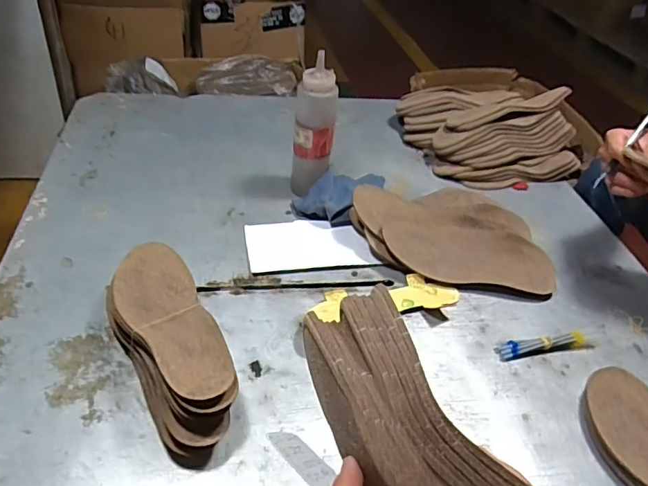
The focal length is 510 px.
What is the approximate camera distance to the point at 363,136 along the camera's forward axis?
0.967 metres

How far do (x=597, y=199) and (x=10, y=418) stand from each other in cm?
91.9

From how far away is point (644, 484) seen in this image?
0.483 m

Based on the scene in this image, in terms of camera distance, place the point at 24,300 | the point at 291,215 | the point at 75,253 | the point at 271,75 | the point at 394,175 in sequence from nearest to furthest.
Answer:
the point at 24,300, the point at 75,253, the point at 291,215, the point at 394,175, the point at 271,75

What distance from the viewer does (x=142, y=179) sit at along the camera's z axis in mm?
794

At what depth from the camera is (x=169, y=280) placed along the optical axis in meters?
0.578

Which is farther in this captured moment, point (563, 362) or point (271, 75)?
point (271, 75)

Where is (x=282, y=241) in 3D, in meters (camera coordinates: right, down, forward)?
(-0.059, -0.002, 0.715)

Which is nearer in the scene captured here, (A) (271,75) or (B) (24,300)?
(B) (24,300)

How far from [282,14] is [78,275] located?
137.6cm

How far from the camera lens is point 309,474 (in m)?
0.322

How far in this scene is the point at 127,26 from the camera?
154.5cm

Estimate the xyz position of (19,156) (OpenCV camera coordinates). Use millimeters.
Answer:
(-848, -242, 1387)

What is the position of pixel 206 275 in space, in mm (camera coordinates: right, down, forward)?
(-152, 43, 653)

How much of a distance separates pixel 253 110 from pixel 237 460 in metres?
0.716

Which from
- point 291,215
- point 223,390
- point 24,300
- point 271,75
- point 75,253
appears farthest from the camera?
point 271,75

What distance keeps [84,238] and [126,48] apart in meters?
1.129

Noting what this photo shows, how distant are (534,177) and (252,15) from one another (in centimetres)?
119.2

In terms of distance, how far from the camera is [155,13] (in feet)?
5.042

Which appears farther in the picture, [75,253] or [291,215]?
[291,215]

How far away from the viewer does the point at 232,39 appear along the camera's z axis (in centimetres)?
170.2

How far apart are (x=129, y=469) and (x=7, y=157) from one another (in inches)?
48.81

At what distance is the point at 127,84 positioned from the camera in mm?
1241
